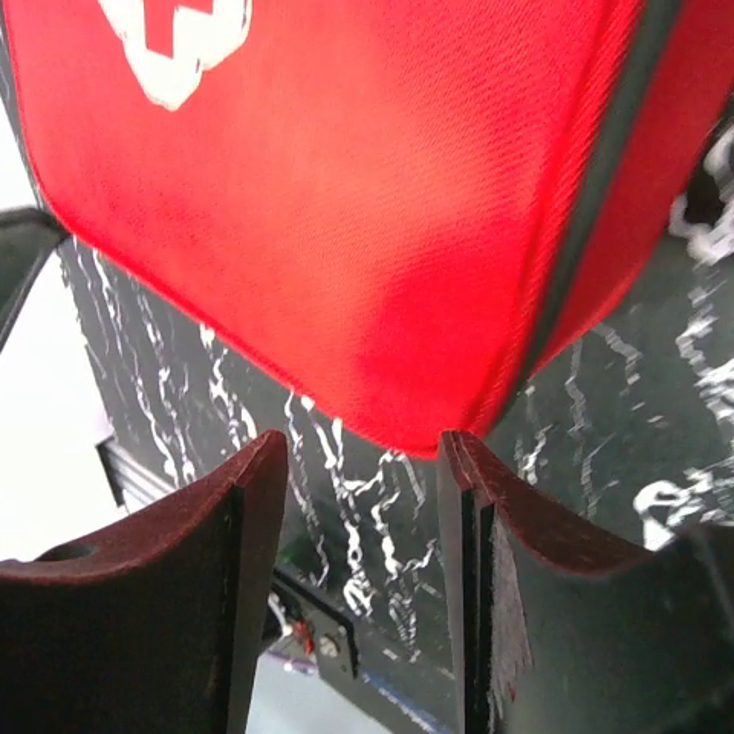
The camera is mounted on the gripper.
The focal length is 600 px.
(1) How far must I push the gripper forward so the fingertips line up with the red fabric at (352,202) in centimeters? Leave out the unit.
Solution: 5.0
(2) How far is the red fabric at (352,202) laterally from where the fingertips are in centimeters?
Solution: left 0.2
